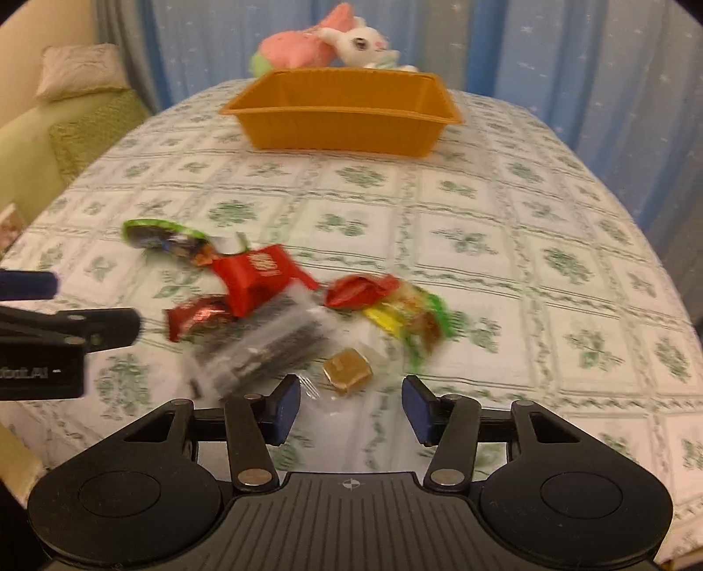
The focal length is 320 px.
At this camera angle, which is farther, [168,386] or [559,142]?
[559,142]

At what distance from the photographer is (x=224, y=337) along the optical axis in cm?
16.6

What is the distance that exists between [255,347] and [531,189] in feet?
1.12

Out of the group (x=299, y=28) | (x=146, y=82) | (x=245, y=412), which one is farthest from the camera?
(x=146, y=82)

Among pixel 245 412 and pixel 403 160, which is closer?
pixel 245 412

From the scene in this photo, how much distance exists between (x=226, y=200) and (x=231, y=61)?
98.1 cm

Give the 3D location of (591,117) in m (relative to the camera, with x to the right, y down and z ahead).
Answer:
(0.628, -0.485, 0.578)

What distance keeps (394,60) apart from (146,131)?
483 millimetres

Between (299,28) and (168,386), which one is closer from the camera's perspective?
(168,386)

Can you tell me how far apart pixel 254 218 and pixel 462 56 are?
685mm

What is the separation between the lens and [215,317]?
180mm

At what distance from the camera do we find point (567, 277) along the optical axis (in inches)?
9.03

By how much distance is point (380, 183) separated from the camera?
30.5 cm

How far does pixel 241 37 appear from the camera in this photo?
76.5 centimetres

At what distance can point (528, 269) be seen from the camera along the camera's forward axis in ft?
0.76

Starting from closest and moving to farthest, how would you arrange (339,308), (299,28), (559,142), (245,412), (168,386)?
(245,412), (168,386), (339,308), (559,142), (299,28)

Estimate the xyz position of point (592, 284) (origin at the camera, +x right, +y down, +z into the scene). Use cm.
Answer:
(20.6, -1.7, 22.5)

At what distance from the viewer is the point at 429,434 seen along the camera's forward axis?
0.09m

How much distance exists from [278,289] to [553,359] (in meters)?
0.18

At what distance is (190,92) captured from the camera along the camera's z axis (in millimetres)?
1026

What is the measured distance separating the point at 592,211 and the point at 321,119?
33.4 centimetres

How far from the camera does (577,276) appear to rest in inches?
9.08

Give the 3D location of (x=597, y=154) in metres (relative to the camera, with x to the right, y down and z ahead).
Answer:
(0.668, -0.406, 0.633)
